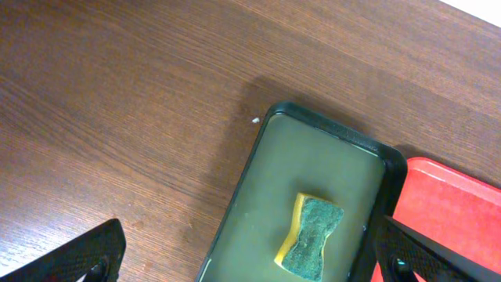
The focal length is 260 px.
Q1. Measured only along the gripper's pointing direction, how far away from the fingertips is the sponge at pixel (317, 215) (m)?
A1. Around 0.067 m to go.

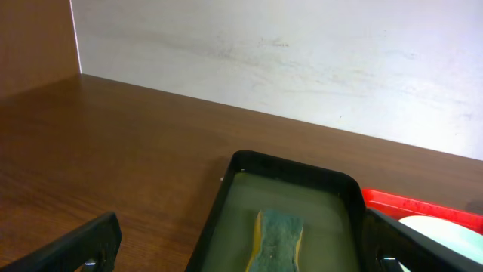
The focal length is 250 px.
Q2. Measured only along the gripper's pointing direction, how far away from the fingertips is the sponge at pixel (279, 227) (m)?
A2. Around 0.134 m to go.

